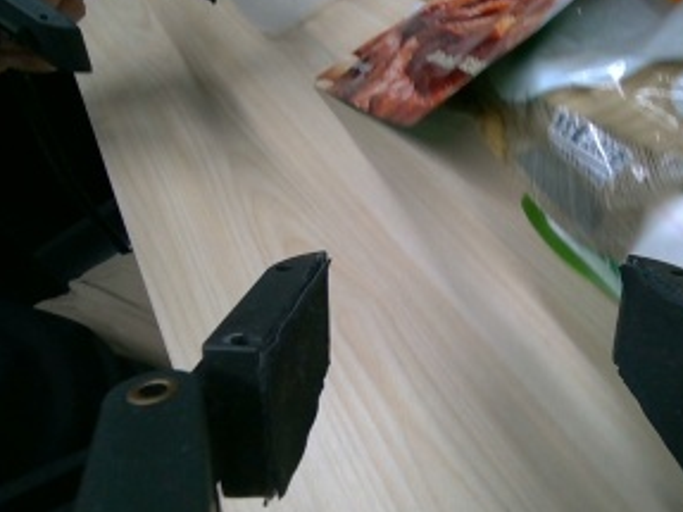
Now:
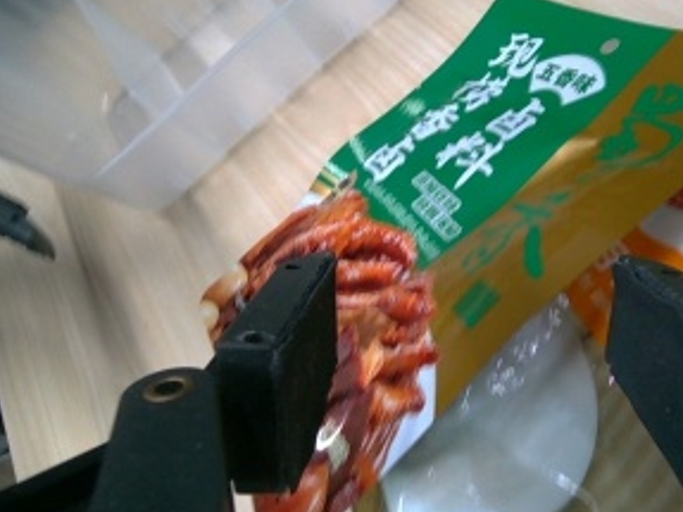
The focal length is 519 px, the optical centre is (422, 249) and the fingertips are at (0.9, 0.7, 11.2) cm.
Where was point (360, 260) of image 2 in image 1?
[479, 4]
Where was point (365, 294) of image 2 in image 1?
[485, 17]
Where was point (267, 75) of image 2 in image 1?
out of view
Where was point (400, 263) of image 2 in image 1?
out of view
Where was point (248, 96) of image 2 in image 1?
out of view
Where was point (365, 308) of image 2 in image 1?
[485, 22]
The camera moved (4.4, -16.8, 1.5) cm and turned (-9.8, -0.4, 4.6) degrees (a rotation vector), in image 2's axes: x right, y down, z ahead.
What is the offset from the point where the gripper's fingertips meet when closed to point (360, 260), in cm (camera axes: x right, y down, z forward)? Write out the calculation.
Same point in image 1: (479, 4)
Lens distortion: small
Corrected for the turn = (479, 4) rotated by (9.8, 0.4, -4.6) degrees = (463, -120)
Parallax in y = -120 − 260 = -380 px
Pixels from centre = -120 − 249 = -369 px
Depth = (focal length × move down − pixels from centre × move ahead) / parallax = (519 × (-16.8) − (-369) × 1.5) / (-380) = (-8719.2 − (-553.5)) / (-380) = -8165.7 / (-380) = 21.5 cm
Right of the camera = (x − centre x) × depth / focal length = (360 − 422) × 21.5 / 519 = -2.6 cm
Down from the camera = (y − centre y) × depth / focal length = (260 − 249) × 21.5 / 519 = 0.5 cm
Offset = (right, down, depth) − fingertips = (-2.6, 0.5, 21.5) − (0.9, 0.7, 11.2) = (-3.5, -0.2, 10.3) cm
Would the fingertips close on that exact spot? no
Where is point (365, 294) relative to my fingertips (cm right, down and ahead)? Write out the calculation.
Same point in image 1: (485, 17)
Lens distortion: small
Corrected for the turn = (485, 17) rotated by (9.8, 0.4, -4.6) degrees = (471, -105)
Parallax in y = -105 − 294 = -399 px
Pixels from centre = -105 − 249 = -354 px
Depth = (focal length × move down − pixels from centre × move ahead) / parallax = (519 × (-16.8) − (-354) × 1.5) / (-399) = (-8719.2 − (-531)) / (-399) = -8188.2 / (-399) = 20.5 cm
Right of the camera = (x − centre x) × depth / focal length = (365 − 422) × 20.5 / 519 = -2.3 cm
Down from the camera = (y − centre y) × depth / focal length = (294 − 249) × 20.5 / 519 = 1.8 cm
Offset = (right, down, depth) − fingertips = (-2.3, 1.8, 20.5) − (0.9, 0.7, 11.2) = (-3.2, 1.1, 9.3) cm
Would the fingertips close on that exact spot? no
